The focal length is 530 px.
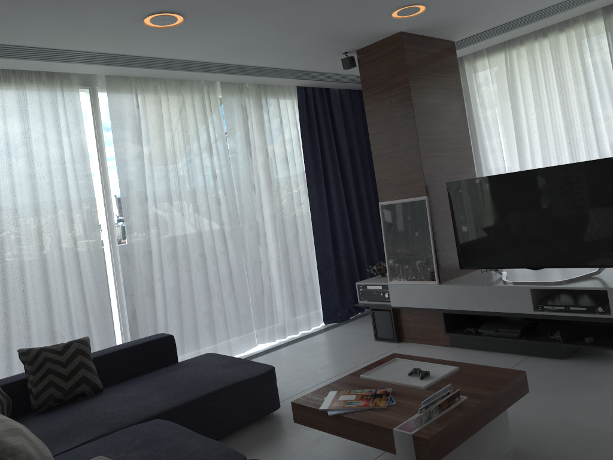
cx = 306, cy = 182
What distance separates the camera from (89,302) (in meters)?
4.08

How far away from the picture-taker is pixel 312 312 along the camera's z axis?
18.0 feet

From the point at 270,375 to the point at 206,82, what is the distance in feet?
9.14

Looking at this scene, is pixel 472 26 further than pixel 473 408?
Yes

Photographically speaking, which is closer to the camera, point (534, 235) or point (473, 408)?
point (473, 408)

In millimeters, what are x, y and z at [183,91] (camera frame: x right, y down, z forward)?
(-1125, -836, 4836)

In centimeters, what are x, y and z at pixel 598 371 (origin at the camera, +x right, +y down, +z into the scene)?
(180, 116, 326)

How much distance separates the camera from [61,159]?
13.2 feet

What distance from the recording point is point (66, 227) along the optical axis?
4035 mm

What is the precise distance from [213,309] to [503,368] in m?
2.77

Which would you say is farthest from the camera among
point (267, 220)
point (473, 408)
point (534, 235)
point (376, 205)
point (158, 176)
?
point (376, 205)

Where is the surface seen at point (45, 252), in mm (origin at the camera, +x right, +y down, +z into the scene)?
(-1911, 510, 3876)

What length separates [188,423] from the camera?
2890 mm

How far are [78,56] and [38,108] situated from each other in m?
0.60

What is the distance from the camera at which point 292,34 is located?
3959 mm

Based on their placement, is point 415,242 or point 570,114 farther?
point 570,114

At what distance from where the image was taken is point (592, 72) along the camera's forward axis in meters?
4.66

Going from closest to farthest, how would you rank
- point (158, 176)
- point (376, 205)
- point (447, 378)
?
point (447, 378) < point (158, 176) < point (376, 205)

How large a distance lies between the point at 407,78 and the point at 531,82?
151cm

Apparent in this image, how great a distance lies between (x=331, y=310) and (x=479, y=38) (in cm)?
309

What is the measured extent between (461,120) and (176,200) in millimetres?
2618

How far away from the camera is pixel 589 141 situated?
470 cm

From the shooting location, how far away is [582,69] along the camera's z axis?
4.66 m
